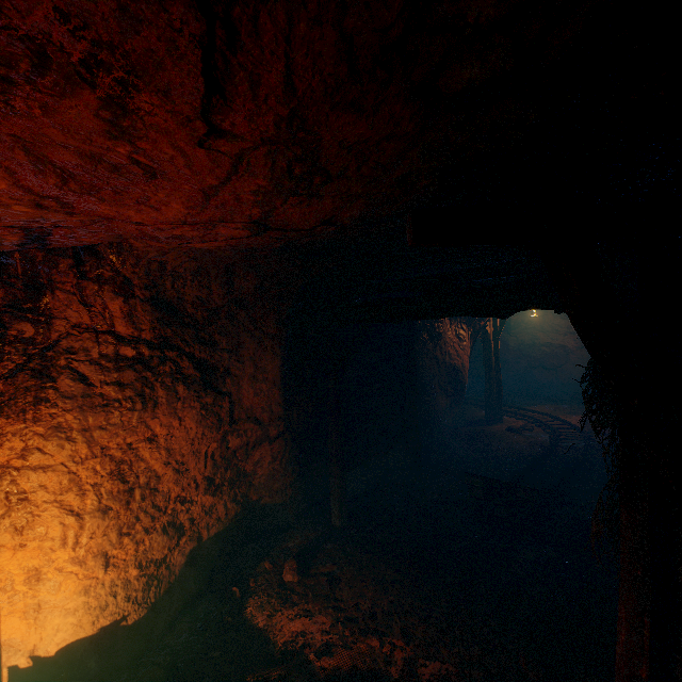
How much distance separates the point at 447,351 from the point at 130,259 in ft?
28.7

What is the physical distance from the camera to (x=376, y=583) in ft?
15.7

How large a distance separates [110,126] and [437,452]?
929 cm

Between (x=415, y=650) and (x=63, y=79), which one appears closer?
(x=63, y=79)

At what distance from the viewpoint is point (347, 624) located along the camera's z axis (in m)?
4.25

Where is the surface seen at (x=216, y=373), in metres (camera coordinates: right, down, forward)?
(-1.80, 0.47, 4.96)

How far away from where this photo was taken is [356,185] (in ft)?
6.88

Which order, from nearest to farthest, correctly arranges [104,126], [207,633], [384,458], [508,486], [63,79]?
[63,79]
[104,126]
[207,633]
[508,486]
[384,458]

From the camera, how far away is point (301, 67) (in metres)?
1.10

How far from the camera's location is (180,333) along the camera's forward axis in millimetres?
4500

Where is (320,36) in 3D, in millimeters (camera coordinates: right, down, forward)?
(-63, -917, 1027)

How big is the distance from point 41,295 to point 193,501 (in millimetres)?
3253

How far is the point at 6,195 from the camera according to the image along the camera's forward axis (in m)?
1.93

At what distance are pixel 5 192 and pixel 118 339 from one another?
2275 millimetres

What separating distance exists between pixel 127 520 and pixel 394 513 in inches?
177

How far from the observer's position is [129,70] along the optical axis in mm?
1031

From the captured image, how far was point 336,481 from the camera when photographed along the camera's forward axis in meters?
6.23

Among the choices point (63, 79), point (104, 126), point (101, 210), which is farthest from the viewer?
point (101, 210)

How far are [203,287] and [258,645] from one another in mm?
4467

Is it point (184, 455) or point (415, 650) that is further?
point (184, 455)

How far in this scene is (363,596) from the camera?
4.65 metres

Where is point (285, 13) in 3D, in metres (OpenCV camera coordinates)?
(-0.16, -0.91, 0.95)

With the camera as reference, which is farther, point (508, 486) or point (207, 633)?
point (508, 486)
